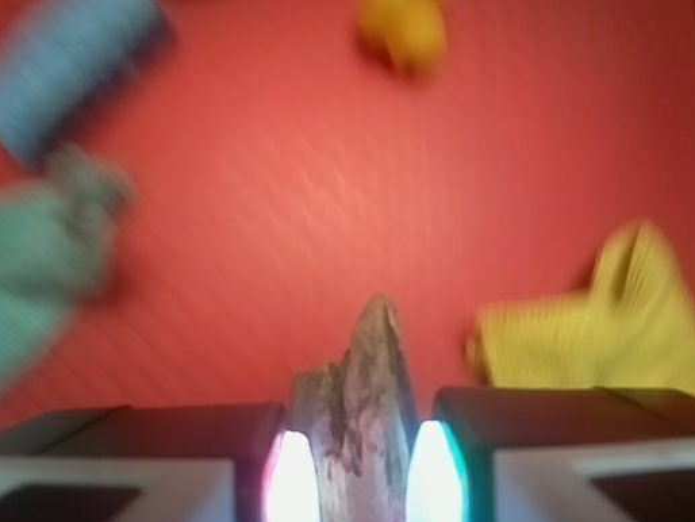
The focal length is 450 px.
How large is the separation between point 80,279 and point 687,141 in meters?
0.227

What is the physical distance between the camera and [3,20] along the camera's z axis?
0.504 ft

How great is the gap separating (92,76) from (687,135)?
0.726 ft

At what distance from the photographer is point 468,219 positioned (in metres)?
0.160

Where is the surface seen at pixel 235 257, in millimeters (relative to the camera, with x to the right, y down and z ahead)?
(-38, -1, 153)

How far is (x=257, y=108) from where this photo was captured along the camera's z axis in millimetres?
158

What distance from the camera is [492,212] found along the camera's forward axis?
0.528 ft

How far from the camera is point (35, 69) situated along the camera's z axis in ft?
0.438

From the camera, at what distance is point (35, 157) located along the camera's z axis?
13.9cm

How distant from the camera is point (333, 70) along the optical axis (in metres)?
0.161

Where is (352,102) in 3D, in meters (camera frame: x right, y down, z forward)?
(0.002, -0.057, 0.161)

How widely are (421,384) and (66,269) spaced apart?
11.8 centimetres

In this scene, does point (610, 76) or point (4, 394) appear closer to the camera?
point (4, 394)

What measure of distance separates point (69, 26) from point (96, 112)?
28mm

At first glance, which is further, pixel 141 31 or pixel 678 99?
pixel 678 99

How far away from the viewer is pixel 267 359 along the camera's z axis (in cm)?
15.0
